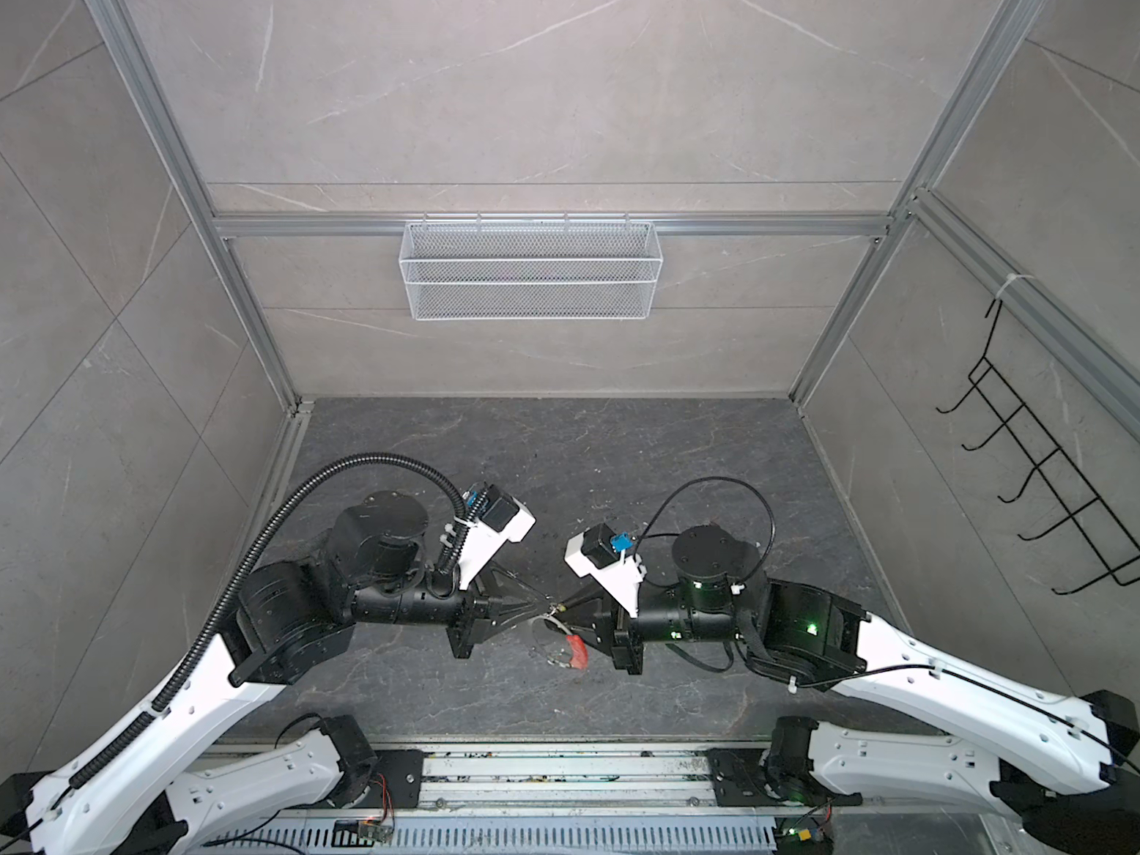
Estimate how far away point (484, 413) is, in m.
1.21
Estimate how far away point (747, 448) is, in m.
1.14
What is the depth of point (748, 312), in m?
1.09
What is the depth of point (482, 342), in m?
1.16
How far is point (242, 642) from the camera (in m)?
0.40
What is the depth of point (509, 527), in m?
0.48
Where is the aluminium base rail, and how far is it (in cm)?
(480, 799), 74.5 cm
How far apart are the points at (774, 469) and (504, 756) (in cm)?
75.9
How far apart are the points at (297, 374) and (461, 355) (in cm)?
38.8
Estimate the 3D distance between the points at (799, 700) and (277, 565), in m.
0.79
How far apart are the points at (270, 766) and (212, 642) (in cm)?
25.9
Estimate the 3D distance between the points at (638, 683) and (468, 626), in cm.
48.8
